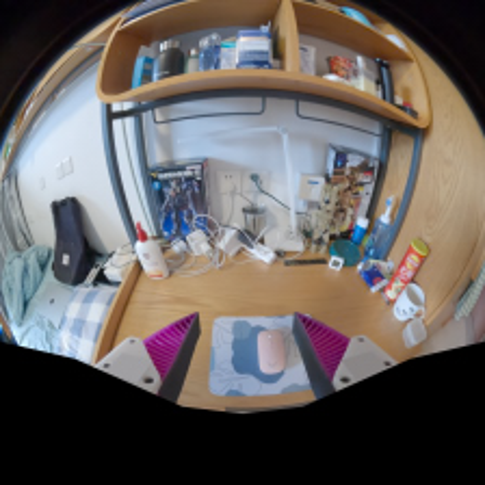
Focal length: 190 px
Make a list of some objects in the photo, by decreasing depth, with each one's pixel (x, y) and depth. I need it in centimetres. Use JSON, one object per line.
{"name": "white desk lamp", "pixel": [278, 239], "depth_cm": 69.8}
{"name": "robot model box", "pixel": [178, 187], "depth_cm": 58.8}
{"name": "clear blue pump bottle", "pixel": [382, 228], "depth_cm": 53.3}
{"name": "blue snack packet", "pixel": [371, 273], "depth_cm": 53.3}
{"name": "white bottle with red nozzle", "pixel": [148, 252], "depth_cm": 50.6}
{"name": "blue mouse pad", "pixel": [234, 371], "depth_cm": 35.3}
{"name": "pink computer mouse", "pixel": [271, 358], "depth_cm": 34.6}

